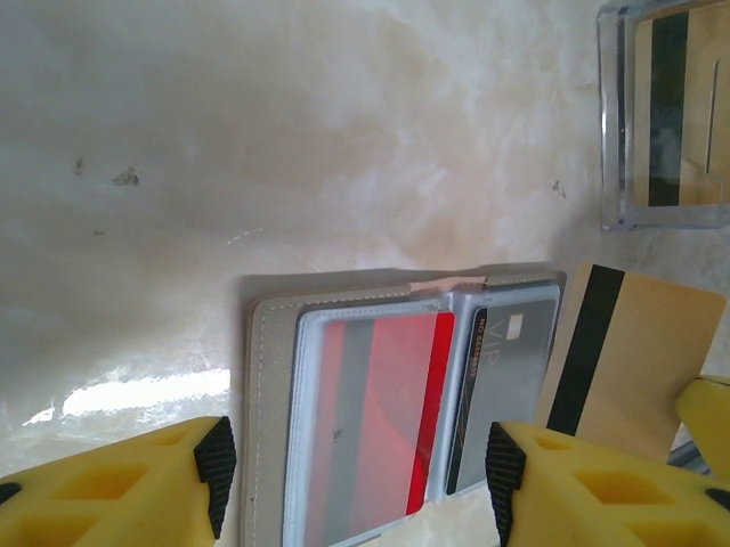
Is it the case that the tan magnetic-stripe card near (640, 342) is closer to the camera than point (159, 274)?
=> no
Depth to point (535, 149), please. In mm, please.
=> 190 mm
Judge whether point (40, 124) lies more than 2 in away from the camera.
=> yes
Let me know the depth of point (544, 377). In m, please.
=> 0.216 m
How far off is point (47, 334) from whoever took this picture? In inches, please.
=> 4.1 in
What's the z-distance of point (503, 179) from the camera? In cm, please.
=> 18.2 cm
